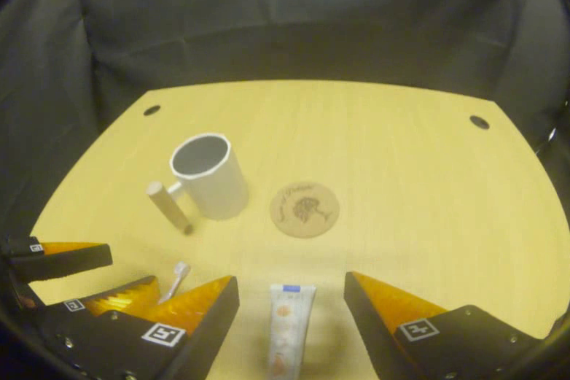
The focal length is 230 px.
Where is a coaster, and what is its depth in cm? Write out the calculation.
Pixel: (303, 207)
Edges: (270, 209), (338, 209)
Apparent size = 338 - 270 = 68 px
Physical size ≈ 9.1 cm
Depth = focal length * physical size / apparent size = 230 * 9.1 / 68 = 30.8 cm
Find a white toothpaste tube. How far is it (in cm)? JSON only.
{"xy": [293, 297], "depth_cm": 20.9}
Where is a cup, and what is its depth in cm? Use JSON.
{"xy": [202, 162], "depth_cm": 31.1}
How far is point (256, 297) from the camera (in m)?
0.230
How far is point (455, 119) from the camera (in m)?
0.442
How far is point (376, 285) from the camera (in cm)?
11.9
